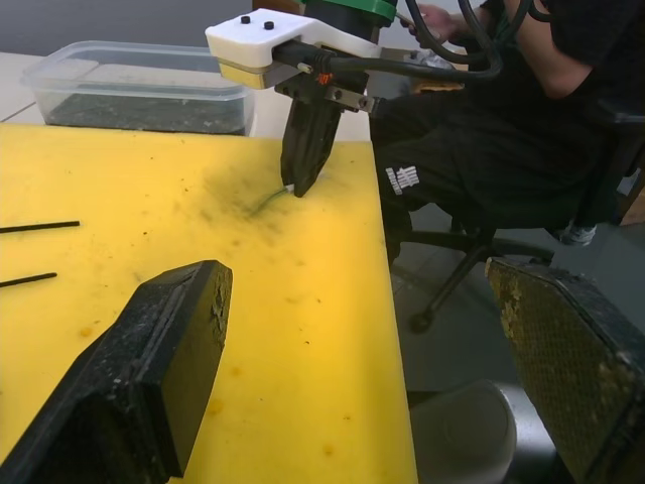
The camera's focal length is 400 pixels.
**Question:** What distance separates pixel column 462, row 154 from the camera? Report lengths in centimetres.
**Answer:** Roughly 86.5 centimetres from the viewpoint.

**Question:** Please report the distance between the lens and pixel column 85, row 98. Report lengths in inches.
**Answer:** About 13.9 inches from the camera.

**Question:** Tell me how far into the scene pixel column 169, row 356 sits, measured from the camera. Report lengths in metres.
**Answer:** Approximately 0.061 metres.

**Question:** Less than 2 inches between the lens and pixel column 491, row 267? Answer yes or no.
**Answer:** No.

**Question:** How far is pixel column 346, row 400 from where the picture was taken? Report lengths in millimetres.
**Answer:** Somewhere near 181 millimetres.

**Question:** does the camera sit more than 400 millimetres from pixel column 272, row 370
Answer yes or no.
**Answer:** No.

